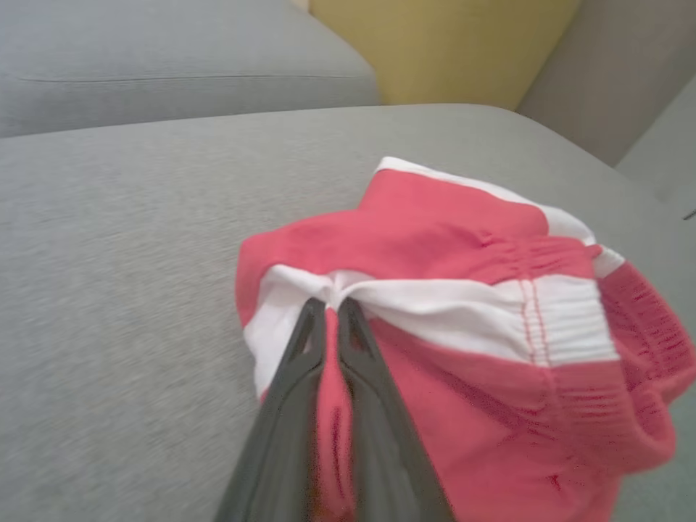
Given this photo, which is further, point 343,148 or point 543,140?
point 543,140

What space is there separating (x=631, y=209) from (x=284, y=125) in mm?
375

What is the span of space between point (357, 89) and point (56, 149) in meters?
0.479

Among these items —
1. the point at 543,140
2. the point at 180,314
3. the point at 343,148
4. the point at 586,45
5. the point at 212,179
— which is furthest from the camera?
the point at 586,45

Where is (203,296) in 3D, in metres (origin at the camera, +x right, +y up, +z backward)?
(-0.067, -0.016, -0.161)

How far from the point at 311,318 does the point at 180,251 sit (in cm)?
11.4

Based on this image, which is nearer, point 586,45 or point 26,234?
point 26,234

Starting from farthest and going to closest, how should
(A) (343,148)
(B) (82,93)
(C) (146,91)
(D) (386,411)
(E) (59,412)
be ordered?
(C) (146,91) → (B) (82,93) → (A) (343,148) → (E) (59,412) → (D) (386,411)

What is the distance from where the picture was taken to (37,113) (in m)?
0.350

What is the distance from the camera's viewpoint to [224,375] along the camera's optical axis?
13.9 centimetres

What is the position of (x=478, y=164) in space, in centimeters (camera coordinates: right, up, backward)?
(12.3, 9.2, -34.6)

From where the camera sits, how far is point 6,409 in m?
0.110

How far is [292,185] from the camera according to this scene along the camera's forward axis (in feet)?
0.783

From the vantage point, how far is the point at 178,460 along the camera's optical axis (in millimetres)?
115

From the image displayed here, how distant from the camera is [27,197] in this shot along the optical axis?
0.177 m

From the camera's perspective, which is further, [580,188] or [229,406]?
[580,188]

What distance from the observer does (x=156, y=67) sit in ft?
1.337

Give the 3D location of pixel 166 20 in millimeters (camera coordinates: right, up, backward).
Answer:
(-238, 316, -455)

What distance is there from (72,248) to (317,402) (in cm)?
15.8

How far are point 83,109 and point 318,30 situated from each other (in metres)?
0.444

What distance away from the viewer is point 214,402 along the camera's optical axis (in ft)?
0.429

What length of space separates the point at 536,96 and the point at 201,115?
2.238ft

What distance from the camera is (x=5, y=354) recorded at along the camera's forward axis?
0.396 ft
